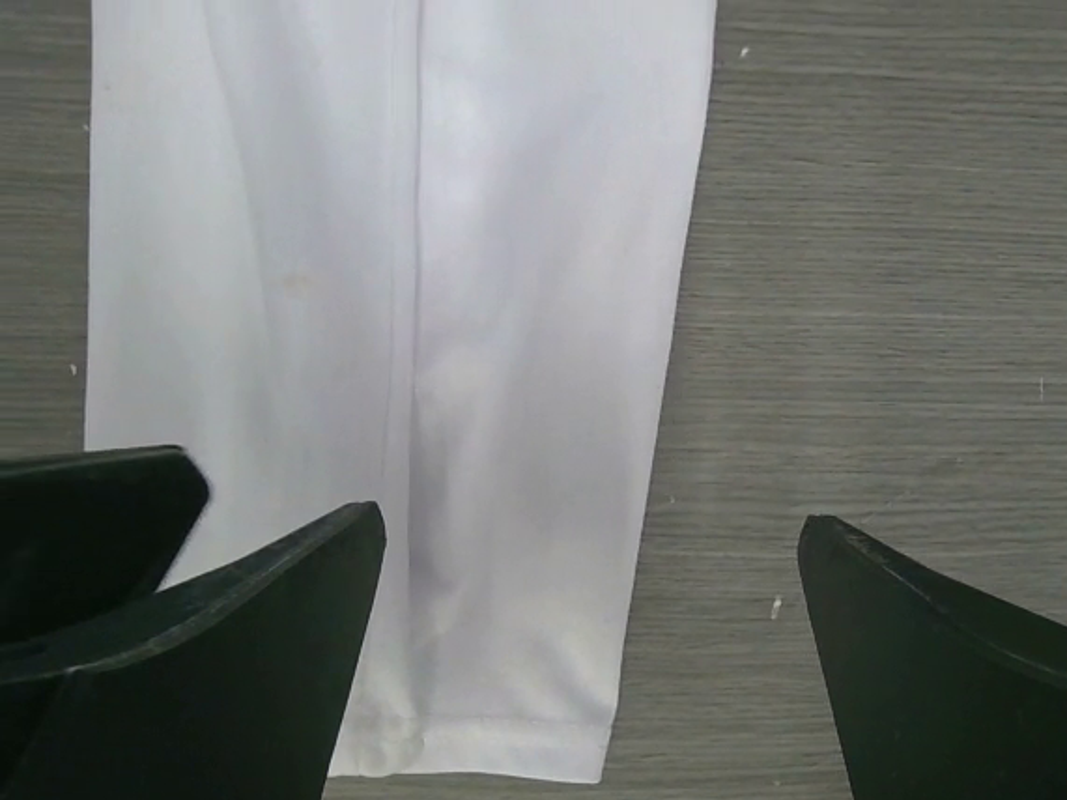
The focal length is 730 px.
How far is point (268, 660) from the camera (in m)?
0.101
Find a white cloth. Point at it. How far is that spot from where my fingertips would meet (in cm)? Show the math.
Where the fingertips would meet: pixel (587, 536), depth ≈ 14.9 cm
White cloth: pixel (387, 223), depth ≈ 24.3 cm
Ahead = object depth - fingertip depth = 24.3 - 14.9 = 9.4 cm
Right of the fingertips ≈ -6.8 cm
Down from the fingertips ≈ -9.3 cm
Straight-line distance = √(ahead² + right² + down²) = √(9.4² + (-6.8)² + (-9.3)²) = 14.9 cm
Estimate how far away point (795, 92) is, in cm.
25.2
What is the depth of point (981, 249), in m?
0.260
